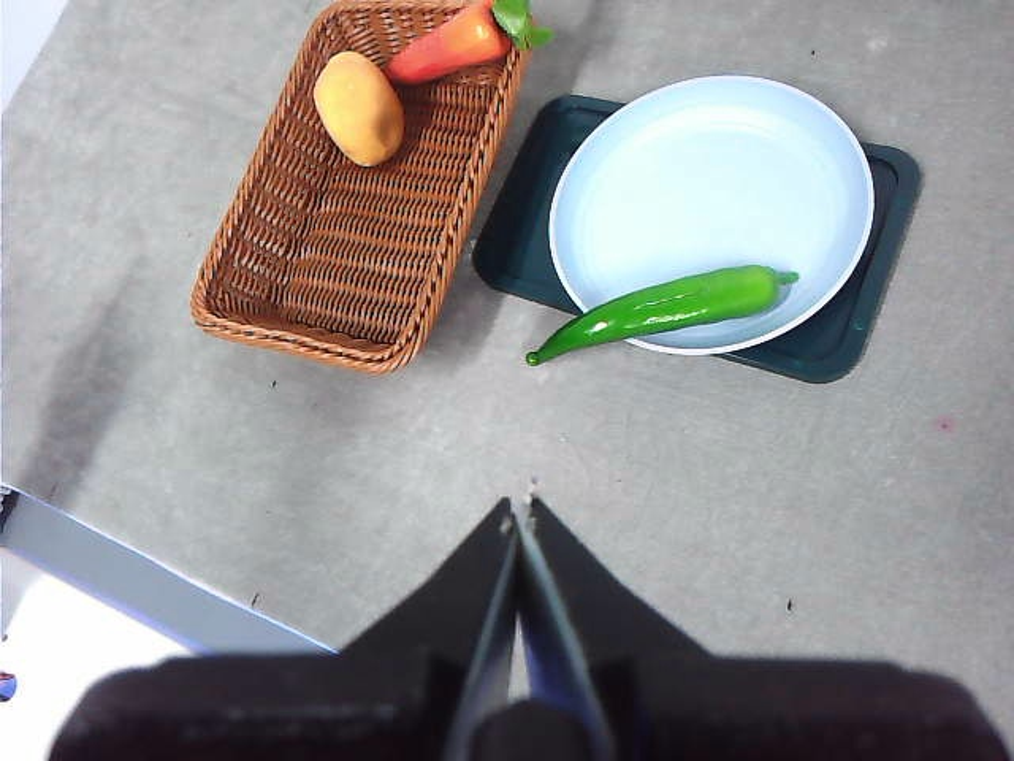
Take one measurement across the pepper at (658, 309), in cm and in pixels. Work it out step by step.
Physical span ≈ 15.3 cm
Edges: (552, 334), (798, 278)
Span in pixels = sqrt((798 - 552)^2 + (334 - 278)^2) = 252 px
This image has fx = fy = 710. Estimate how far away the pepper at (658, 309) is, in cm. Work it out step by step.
Distance = focal length * physical span / span in pixels = 710 * 15.3 / 252 = 43.1 cm
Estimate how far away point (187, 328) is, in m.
0.59
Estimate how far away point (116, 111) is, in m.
0.70
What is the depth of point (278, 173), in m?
0.53
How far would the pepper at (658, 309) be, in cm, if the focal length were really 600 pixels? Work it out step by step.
Distance = focal length * physical span / span in pixels = 600 * 15.3 / 252 = 36.4 cm
